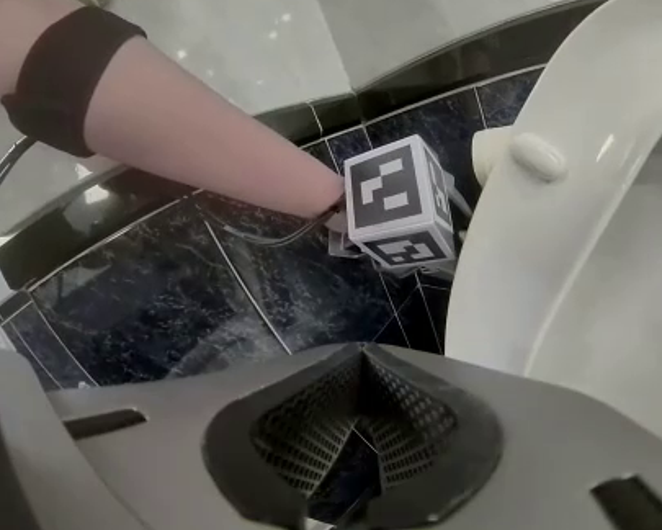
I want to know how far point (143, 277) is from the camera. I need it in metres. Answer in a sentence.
Point (143, 277) appears at a camera distance of 0.266 metres.

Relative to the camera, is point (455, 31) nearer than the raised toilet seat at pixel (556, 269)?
No.

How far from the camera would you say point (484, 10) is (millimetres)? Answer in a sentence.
The estimated depth of point (484, 10) from the camera is 169 millimetres.

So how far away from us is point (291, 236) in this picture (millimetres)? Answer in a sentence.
The estimated depth of point (291, 236) from the camera is 379 millimetres.

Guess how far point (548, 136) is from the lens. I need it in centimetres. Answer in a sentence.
From the lens, point (548, 136) is about 9.1 centimetres away.

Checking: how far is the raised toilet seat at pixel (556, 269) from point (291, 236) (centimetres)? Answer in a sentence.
The distance of the raised toilet seat at pixel (556, 269) from point (291, 236) is about 33.4 centimetres.

